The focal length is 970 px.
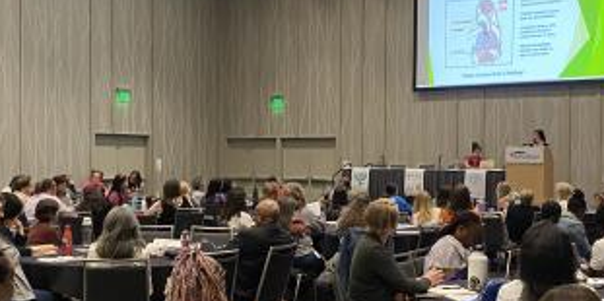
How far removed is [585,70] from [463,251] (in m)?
11.0

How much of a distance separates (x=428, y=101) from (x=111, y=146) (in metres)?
6.32

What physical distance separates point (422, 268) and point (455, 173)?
30.2 feet

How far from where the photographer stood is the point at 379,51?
766 inches

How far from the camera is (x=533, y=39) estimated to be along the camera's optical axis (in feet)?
56.3

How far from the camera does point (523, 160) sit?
15.9 meters

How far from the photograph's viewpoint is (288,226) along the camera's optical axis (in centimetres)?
968

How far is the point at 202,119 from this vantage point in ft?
70.5

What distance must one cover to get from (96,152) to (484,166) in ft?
24.7

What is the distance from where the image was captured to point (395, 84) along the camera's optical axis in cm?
1930

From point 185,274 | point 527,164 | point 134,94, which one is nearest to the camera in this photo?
point 185,274

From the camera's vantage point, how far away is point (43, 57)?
17.9 metres

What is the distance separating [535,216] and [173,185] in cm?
431

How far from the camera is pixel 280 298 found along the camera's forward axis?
762 cm

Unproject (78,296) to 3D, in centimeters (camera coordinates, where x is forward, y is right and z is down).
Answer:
(723, -167, 109)

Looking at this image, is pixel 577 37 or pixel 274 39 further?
pixel 274 39

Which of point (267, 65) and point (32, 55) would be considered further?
point (267, 65)

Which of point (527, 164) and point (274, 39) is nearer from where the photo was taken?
point (527, 164)

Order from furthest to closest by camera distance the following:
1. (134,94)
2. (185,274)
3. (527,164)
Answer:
(134,94) > (527,164) > (185,274)

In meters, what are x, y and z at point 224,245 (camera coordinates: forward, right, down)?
(8.49, -0.68, 0.83)

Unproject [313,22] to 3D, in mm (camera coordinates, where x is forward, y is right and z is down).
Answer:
(20438, 246, -2684)

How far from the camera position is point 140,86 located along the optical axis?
19893 mm

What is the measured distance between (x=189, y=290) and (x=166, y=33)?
17146 mm
